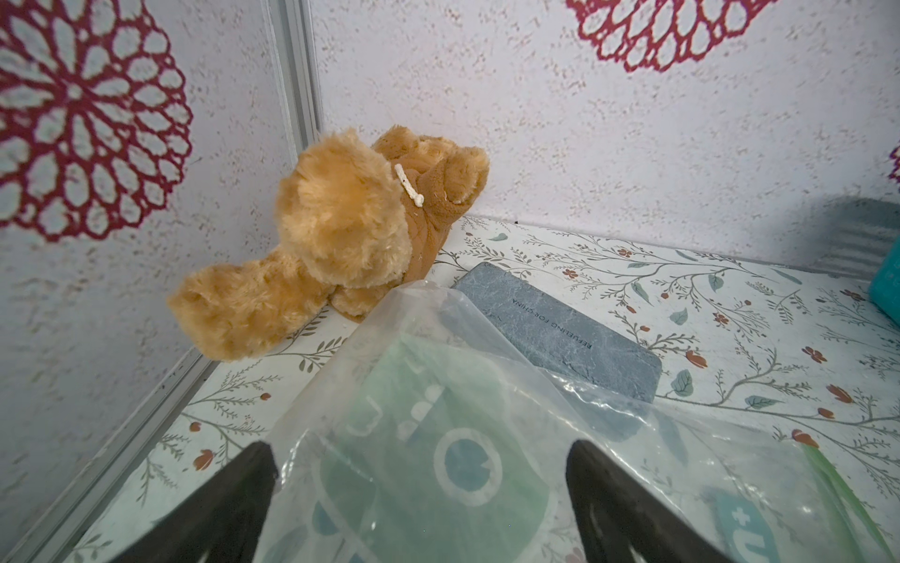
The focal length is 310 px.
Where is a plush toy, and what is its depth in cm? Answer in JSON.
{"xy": [367, 206], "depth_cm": 14.0}
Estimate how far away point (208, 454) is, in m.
0.20
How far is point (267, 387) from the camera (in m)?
0.23
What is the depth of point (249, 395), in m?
0.23
